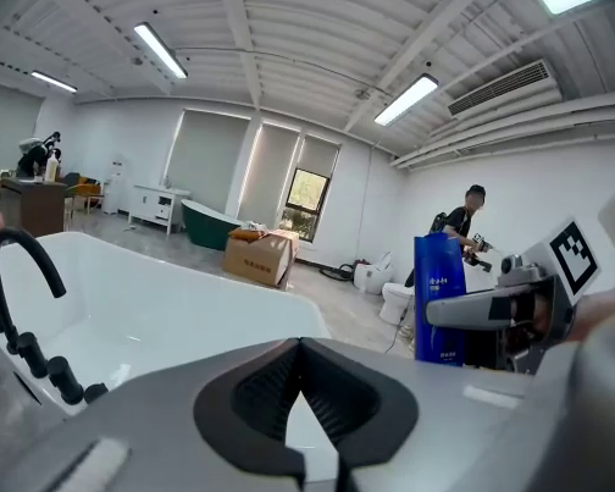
1. How much distance separates the camera from pixel (338, 324)?
A. 1 foot
B. 6 feet
C. 3 feet
D. 2 feet
B.
2. Which sits in front relative to the camera, pixel (363, 313) or pixel (405, 276)?
A. pixel (405, 276)
B. pixel (363, 313)
B.
3. Give me the depth of pixel (400, 128).
A. 15 feet
B. 9 feet
B.
4. What's the camera depth reading for pixel (370, 277)?
A. 10 feet
B. 20 feet
A.
5. I'd like the distance from the camera to pixel (160, 153).
A. 20 feet
B. 39 feet
C. 5 feet
D. 10 feet
D.
